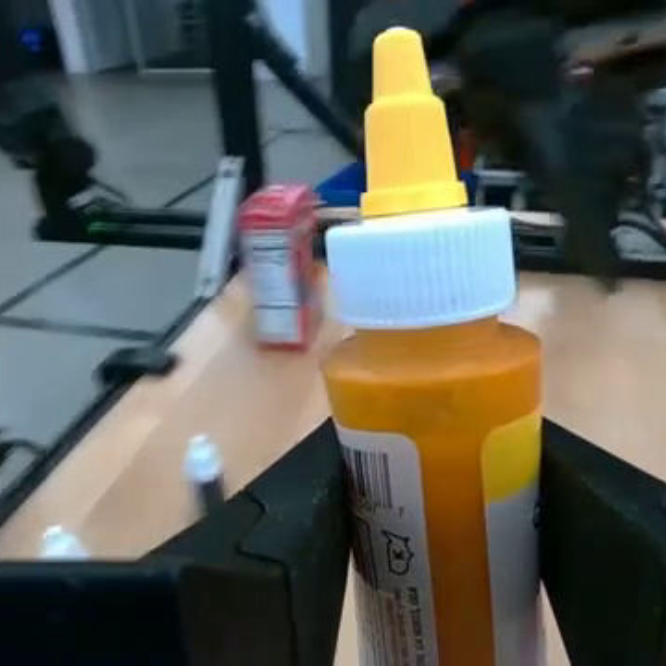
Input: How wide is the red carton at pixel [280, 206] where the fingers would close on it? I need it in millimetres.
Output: roughly 57 mm
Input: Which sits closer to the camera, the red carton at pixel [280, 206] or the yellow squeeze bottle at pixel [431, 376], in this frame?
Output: the yellow squeeze bottle
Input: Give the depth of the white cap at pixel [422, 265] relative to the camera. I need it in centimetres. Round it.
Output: roughly 8 cm
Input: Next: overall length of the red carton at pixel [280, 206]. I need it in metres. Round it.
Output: roughly 0.13 m
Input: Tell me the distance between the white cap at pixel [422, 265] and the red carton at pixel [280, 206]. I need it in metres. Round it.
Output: roughly 0.38 m
